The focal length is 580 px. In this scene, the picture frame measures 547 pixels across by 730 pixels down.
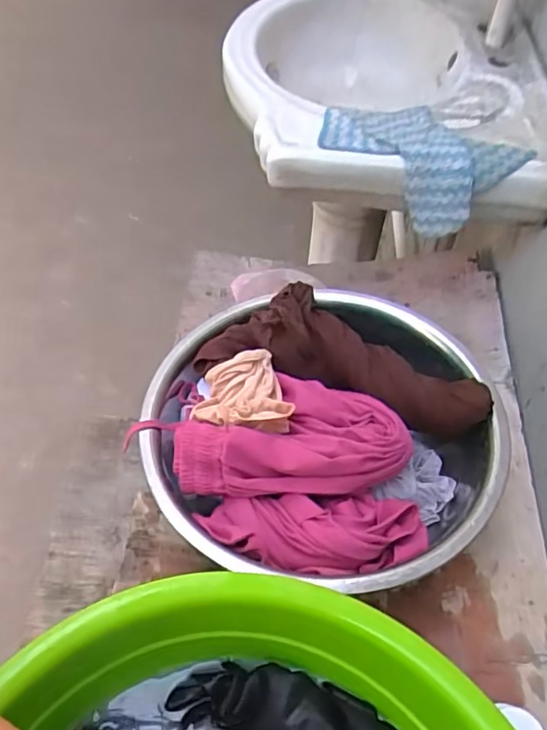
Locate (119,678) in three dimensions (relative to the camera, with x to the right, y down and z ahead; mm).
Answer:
(-118, 240, 413)

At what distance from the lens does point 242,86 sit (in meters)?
0.804

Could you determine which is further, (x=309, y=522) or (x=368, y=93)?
(x=368, y=93)

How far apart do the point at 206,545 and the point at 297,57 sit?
31.77 inches

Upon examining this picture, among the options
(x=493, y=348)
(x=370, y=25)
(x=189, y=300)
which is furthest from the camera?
(x=370, y=25)

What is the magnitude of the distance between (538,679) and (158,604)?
14.46 inches

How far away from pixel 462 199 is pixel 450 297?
208mm

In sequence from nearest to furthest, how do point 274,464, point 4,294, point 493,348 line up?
point 274,464, point 493,348, point 4,294

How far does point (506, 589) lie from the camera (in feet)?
1.900

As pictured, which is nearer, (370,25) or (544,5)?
(544,5)

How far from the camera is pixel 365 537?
1.695 ft

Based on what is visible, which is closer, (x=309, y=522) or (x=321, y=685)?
(x=321, y=685)

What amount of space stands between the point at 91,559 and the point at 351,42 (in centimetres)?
88.2

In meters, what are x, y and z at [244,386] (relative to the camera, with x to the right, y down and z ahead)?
(-0.031, 0.023, 0.583)

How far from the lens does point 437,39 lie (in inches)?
39.17

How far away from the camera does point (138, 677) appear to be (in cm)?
42.7

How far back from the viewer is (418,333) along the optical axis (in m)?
0.653

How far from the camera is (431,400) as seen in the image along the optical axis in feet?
1.974

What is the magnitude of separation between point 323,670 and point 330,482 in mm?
166

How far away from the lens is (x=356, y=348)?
0.624 m

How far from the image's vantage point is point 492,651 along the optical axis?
21.38 inches

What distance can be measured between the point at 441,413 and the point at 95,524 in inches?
17.56

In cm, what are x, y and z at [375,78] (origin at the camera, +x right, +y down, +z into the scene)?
(16.9, -47.7, 103.6)
